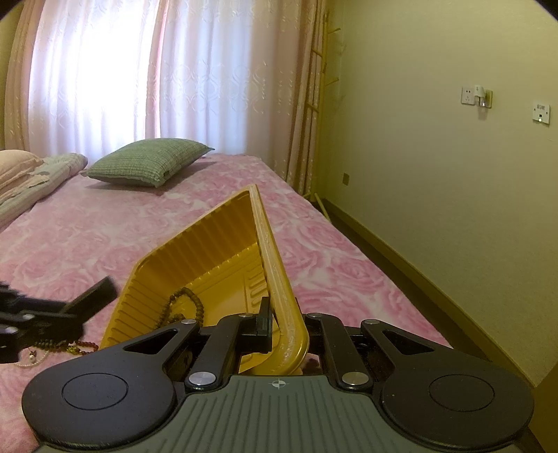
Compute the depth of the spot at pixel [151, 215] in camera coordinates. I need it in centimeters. 60 cm.
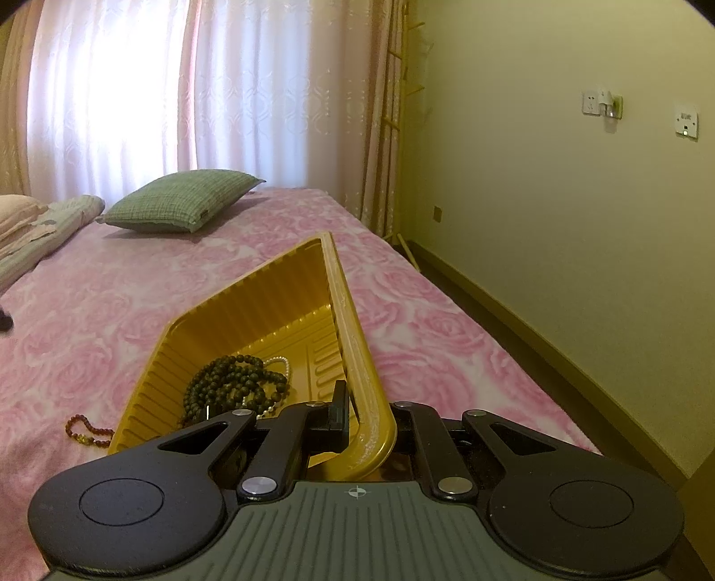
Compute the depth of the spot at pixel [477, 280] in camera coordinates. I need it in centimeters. 167 cm.
